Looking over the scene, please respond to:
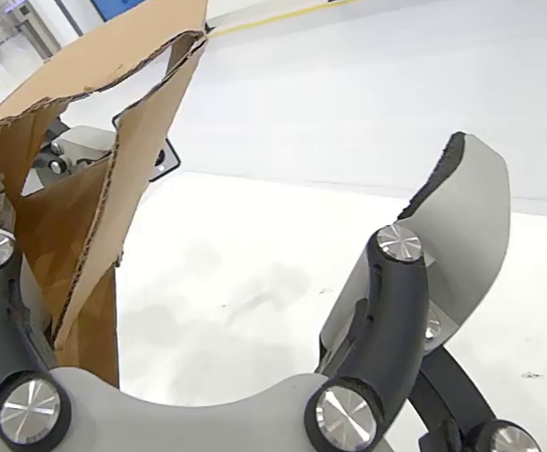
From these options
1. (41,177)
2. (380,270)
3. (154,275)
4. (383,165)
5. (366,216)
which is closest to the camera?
(380,270)

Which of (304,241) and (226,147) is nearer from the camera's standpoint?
(304,241)

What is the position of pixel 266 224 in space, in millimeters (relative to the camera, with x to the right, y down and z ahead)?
(-19, 1, 571)

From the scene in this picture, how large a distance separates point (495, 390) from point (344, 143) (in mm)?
1454

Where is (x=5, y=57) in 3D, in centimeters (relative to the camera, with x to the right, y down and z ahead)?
(-294.1, -173.6, 401.6)

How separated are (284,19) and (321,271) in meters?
2.945

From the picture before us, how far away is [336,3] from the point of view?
110.07 inches

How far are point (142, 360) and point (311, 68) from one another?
2.078 metres

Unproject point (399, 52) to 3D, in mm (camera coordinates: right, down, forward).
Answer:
(590, -807, 2037)

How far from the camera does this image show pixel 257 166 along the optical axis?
1.885m

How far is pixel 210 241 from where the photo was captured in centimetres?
59.3

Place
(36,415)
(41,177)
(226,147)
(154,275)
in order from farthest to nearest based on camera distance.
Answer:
1. (226,147)
2. (154,275)
3. (41,177)
4. (36,415)

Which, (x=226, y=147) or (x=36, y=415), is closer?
(x=36, y=415)

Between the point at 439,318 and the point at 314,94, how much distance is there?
210.1cm

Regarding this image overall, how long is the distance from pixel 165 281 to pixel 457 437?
0.525 meters

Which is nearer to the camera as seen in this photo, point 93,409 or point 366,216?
point 93,409

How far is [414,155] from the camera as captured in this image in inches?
60.57

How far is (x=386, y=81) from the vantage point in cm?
192.0

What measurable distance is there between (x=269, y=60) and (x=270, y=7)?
787 mm

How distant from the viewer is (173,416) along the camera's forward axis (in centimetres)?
6.6

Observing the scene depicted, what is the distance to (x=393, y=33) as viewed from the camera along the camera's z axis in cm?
218.1

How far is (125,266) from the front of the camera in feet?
2.083

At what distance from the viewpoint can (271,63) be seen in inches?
101.58
